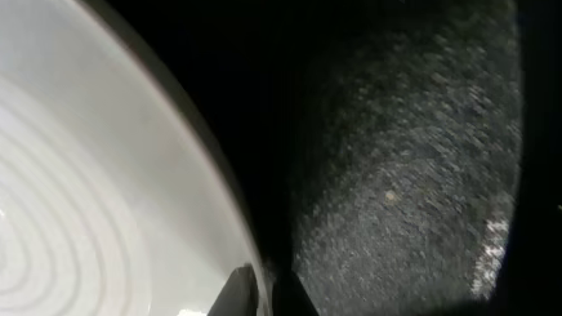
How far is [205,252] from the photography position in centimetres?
10.1

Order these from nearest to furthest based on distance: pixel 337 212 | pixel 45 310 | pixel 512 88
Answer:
pixel 512 88 → pixel 337 212 → pixel 45 310

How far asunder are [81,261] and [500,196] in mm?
101

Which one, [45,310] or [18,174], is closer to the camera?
[18,174]

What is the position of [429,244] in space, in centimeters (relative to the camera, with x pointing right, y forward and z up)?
(3.1, 9.0, -1.8)

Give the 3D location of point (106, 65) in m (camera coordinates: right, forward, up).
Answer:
(-0.035, 0.081, 0.019)

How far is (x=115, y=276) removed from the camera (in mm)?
111

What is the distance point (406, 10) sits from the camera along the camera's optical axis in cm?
6.6

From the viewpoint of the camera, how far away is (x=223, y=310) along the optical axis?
0.07m

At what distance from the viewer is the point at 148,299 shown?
0.11 meters

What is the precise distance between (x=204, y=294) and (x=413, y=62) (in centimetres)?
7.6

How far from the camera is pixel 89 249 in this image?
108 mm

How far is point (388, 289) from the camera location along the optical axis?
9.9 cm

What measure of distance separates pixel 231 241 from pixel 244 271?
1.0 centimetres

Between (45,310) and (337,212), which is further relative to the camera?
(45,310)

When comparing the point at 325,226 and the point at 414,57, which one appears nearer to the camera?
the point at 414,57

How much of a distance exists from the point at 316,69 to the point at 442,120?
0.02 m

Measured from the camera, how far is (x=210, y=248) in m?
0.10

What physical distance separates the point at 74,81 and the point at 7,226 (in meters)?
0.05

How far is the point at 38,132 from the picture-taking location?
0.302ft

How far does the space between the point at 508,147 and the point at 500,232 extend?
2.0cm

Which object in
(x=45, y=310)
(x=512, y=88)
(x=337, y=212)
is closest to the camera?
(x=512, y=88)

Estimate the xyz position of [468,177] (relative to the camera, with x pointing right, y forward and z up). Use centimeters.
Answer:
(3.5, 8.0, -0.4)
